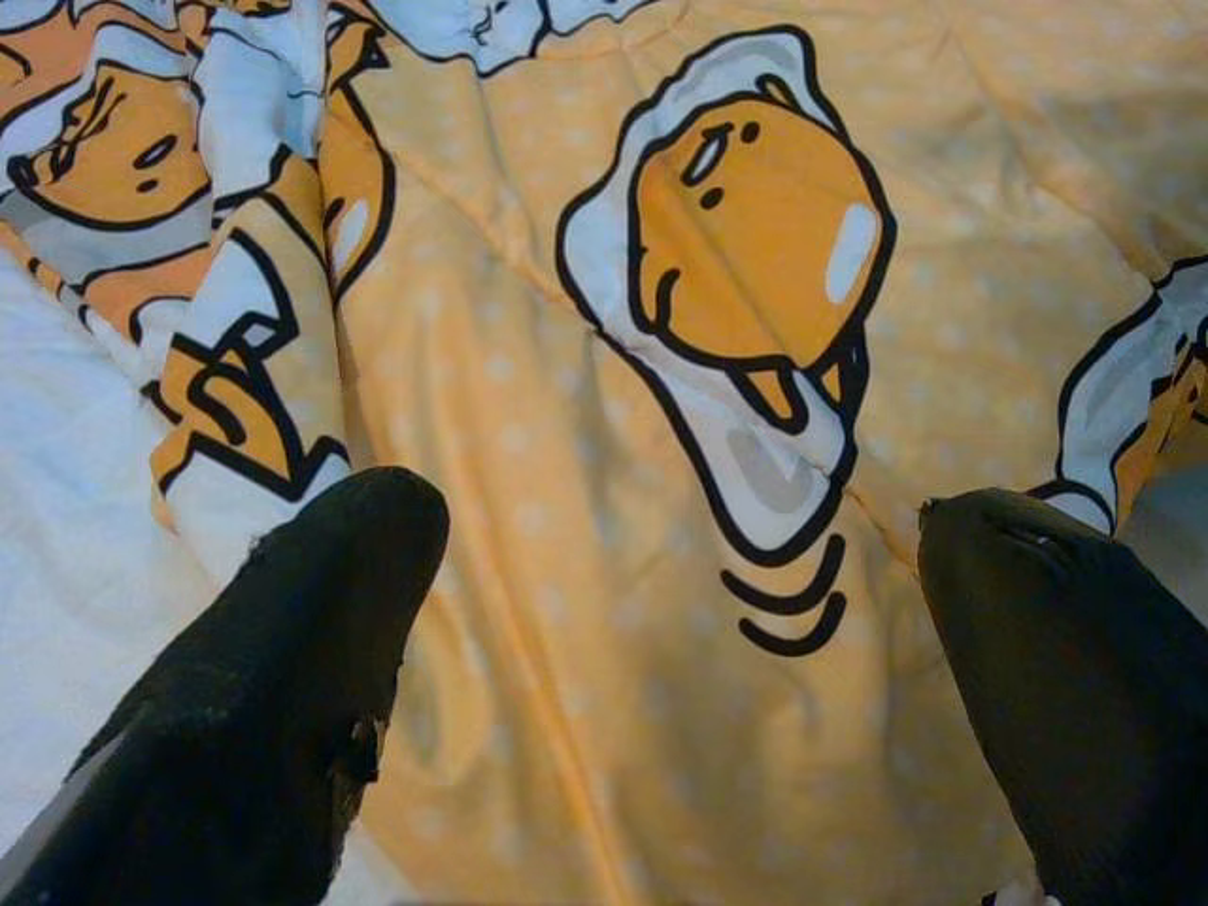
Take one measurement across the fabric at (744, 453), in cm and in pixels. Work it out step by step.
Real size ≈ 40.2 cm
Edges: (151, 453), (1156, 453)
Size in the image = 1156 - 151 = 1005 px
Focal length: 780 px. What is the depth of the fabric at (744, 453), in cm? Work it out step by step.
Distance from the camera = focal length · real size / size in the image = 780 · 40.2 / 1005 = 31.2 cm
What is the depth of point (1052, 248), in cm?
31.1
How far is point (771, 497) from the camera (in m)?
0.26
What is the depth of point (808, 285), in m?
0.29
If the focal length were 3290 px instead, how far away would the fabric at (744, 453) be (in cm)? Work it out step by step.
Distance from the camera = focal length · real size / size in the image = 3290 · 40.2 / 1005 = 131.6 cm
